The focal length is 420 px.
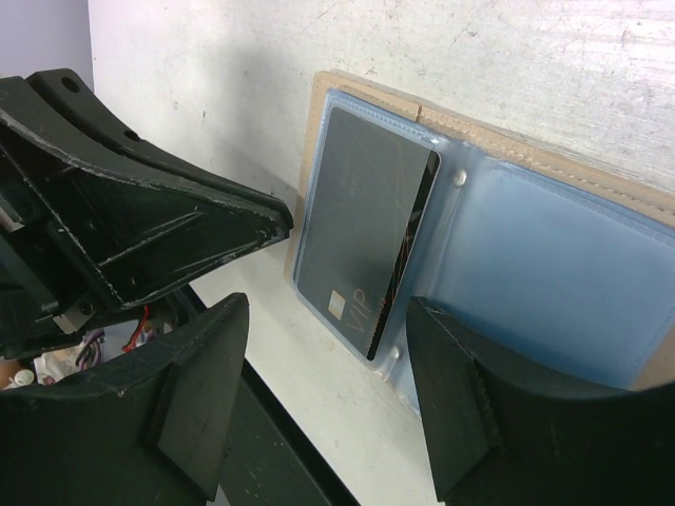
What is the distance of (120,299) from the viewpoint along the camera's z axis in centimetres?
17.9

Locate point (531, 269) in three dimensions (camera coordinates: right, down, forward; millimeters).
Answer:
(52, 5, 111)

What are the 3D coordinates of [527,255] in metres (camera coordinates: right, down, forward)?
(0.052, 0.001, 0.111)

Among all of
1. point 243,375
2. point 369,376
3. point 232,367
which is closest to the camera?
point 232,367

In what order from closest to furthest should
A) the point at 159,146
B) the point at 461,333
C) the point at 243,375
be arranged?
the point at 461,333, the point at 243,375, the point at 159,146

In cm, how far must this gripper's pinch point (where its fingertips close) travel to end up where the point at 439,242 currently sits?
4.5

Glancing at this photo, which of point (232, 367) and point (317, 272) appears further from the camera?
point (317, 272)

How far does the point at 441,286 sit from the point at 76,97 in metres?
0.171

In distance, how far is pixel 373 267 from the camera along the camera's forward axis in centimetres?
15.7

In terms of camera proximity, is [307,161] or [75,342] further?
[75,342]

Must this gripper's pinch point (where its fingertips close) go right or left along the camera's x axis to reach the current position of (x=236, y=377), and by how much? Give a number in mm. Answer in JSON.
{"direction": "left", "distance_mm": 29}

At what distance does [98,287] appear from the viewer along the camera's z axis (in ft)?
0.583

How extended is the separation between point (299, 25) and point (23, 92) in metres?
0.113

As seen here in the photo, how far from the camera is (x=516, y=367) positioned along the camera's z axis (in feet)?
0.269

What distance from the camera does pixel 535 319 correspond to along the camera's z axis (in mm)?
113

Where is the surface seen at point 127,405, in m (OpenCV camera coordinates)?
(-0.031, 0.023, 0.062)

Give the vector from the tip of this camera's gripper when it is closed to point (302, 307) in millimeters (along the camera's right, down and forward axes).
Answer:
(-14, 10, 68)

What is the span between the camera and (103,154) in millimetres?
164

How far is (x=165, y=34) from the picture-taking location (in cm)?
30.8

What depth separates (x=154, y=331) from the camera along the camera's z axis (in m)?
0.412

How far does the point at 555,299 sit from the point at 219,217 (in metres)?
0.128

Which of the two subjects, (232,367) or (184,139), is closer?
(232,367)

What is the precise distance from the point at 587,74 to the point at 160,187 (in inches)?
5.82

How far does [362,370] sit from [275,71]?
5.85 inches

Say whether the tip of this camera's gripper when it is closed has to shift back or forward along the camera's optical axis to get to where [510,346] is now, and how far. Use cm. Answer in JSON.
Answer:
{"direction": "back", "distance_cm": 3.0}

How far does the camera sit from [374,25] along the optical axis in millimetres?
150
